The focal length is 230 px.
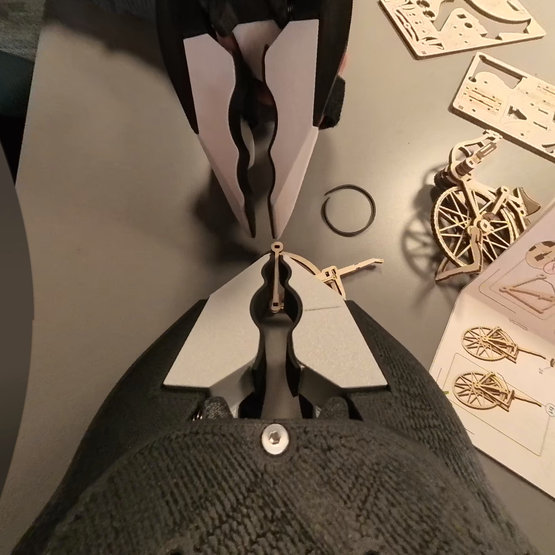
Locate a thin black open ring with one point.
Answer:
[348, 210]

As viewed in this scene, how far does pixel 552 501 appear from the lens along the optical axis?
134 millimetres

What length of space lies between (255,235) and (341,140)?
0.373ft

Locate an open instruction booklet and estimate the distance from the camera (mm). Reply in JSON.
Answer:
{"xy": [495, 345], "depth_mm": 157}

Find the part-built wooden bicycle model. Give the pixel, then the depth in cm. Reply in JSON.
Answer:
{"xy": [480, 210], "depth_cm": 16.9}

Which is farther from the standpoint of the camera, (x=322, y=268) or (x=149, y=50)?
(x=149, y=50)

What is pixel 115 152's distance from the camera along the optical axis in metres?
0.17

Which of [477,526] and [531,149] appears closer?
[477,526]

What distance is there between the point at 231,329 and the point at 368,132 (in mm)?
207

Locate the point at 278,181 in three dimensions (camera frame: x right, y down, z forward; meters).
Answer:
(0.001, -0.053, 0.130)

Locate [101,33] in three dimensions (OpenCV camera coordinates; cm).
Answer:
(-15.5, -21.4, 20.5)

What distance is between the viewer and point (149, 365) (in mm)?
70

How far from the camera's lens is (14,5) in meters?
1.10

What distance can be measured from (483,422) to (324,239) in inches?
5.94

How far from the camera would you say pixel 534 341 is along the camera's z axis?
160mm

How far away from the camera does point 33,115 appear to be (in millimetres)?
177

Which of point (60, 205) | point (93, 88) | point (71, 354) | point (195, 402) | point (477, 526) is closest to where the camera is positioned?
point (477, 526)

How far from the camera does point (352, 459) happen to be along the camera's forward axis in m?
0.05

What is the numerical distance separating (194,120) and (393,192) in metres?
0.15

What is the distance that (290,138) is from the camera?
12.1cm
